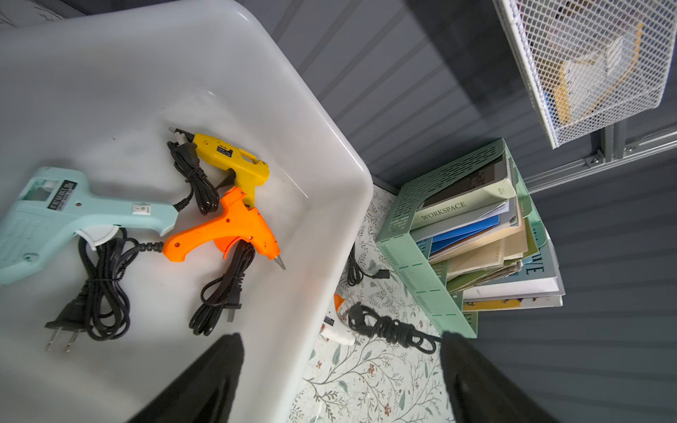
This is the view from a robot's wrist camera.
(1) Is the orange glue gun near 226,231 to your left, gripper-wise?
a: Yes b: No
Solution: a
(2) How far away from the fingertips is the pale blue glue gun near 73,216?
a: 0.27 m b: 0.54 m c: 0.07 m d: 0.13 m
Solution: a
(3) What's the left-right and up-down distance between where the gripper is pointing and the yellow glue gun near 231,157?
a: left 0.15 m, up 0.00 m b: right 0.15 m, up 0.00 m
Solution: a
(4) If the end effector travels 0.09 m straight along where it's pointed, does it stop short of the orange glue gun near 226,231?
a: Yes b: No
Solution: a
(5) if the hand moves 0.6 m straight ahead, does it still fall short of the yellow glue gun near 231,157
a: Yes b: No
Solution: b
(6) What is the separation between the fingertips and the small white glue gun near 335,327?
a: 0.61 m b: 1.17 m c: 0.31 m
Solution: c
